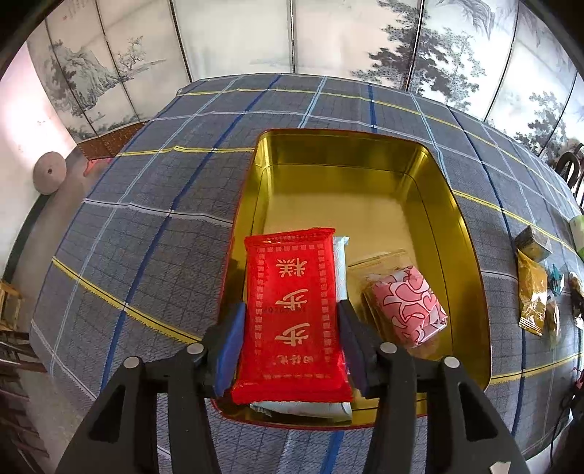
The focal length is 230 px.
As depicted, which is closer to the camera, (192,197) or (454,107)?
(192,197)

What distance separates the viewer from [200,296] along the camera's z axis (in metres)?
0.170

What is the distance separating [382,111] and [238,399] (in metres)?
0.429

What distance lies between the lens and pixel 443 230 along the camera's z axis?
0.561ft

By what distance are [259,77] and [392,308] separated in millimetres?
542

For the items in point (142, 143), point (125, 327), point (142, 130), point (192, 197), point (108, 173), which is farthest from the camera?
point (142, 130)

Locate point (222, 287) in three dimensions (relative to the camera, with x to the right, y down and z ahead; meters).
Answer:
(-0.039, 0.023, 0.123)

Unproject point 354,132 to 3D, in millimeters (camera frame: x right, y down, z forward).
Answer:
(62, -113, 193)

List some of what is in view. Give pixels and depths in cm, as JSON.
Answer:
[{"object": "red snack packet", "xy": [292, 302], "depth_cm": 11.7}, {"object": "gold tin", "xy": [346, 146], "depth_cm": 20.8}, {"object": "pink patterned packet", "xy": [408, 306], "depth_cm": 11.6}, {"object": "pale blue-white packet", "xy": [341, 255], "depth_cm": 14.7}]

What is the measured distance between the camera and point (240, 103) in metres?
0.335

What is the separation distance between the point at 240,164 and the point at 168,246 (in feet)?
0.406

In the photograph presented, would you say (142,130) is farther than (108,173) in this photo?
Yes

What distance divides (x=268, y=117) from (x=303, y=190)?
0.558 feet

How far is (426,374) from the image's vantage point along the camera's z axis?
6.2 centimetres

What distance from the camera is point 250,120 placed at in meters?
0.299

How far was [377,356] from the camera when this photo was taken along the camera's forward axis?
0.071 metres

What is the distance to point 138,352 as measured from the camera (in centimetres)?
14.5

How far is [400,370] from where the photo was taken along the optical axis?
0.061 meters
